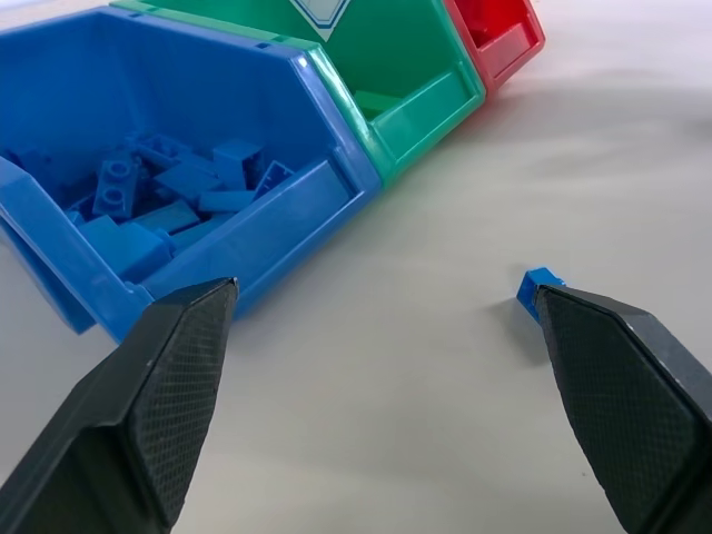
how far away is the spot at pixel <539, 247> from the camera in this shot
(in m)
Around 0.211 meters.
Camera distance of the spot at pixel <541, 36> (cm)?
Somewhere near 31.1 centimeters.
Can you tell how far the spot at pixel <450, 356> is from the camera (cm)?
Looks like 16.6 centimeters.
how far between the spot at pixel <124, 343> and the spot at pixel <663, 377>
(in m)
I get 0.081 meters.
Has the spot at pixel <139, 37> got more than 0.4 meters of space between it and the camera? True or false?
False
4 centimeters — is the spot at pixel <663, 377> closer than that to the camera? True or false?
False
